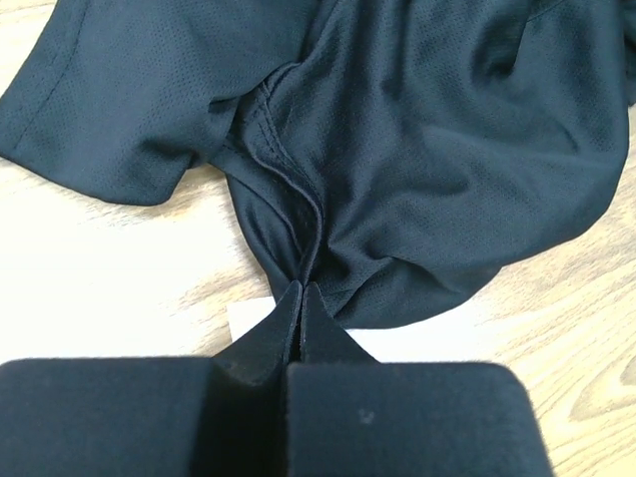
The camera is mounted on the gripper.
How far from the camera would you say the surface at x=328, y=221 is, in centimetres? The camera is 15.2 centimetres from the surface at x=328, y=221.
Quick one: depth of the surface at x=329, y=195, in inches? Estimated at 6.0 inches.
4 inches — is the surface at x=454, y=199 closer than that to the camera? No
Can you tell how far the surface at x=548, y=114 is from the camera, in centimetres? The camera is 16.4 centimetres from the surface at x=548, y=114.
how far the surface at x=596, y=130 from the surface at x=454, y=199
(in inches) ~2.8 inches
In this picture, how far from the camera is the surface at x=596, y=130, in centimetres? Estimated at 16.1 centimetres.
